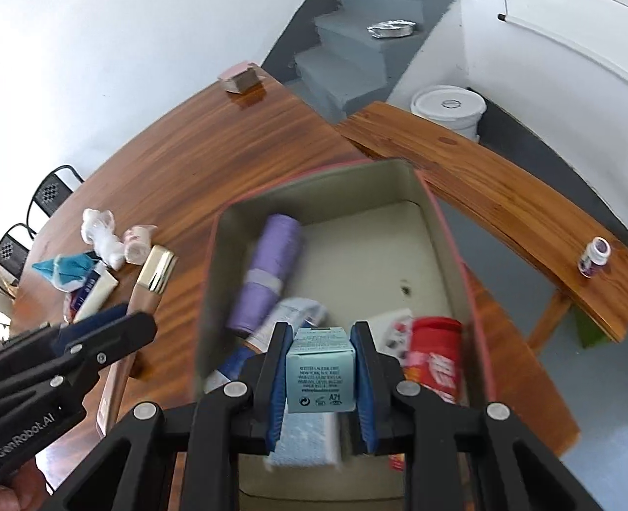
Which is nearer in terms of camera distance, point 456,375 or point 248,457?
point 456,375

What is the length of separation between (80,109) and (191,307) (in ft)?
6.931

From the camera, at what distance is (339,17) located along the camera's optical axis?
1.383 m

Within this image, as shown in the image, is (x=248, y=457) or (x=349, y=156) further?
(x=349, y=156)

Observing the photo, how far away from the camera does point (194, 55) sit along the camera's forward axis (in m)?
1.479

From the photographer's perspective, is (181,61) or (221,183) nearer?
(221,183)

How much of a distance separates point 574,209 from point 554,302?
0.219 m

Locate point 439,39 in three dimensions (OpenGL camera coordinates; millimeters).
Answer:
(524, 909, -950)

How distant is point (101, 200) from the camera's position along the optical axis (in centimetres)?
57.1

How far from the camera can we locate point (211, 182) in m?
0.406

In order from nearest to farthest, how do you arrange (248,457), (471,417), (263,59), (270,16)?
(471,417), (248,457), (270,16), (263,59)

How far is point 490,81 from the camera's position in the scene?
38.20 inches

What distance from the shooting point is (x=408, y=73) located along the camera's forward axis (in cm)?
107.0

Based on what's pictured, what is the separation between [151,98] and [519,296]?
2.227 m

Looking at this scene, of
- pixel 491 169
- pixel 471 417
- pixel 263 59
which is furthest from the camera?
pixel 263 59

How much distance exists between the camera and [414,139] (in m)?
0.776

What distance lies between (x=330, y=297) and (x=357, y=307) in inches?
0.98

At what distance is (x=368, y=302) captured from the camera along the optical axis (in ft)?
0.744

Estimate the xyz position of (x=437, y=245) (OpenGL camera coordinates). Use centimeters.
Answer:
(9.4, 0.8, -21.7)

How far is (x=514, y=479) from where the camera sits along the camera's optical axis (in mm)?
40

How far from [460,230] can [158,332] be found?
1.023 m

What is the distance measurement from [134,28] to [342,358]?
6.864 feet

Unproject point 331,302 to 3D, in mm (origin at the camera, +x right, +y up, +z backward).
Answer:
(14, -37, -238)
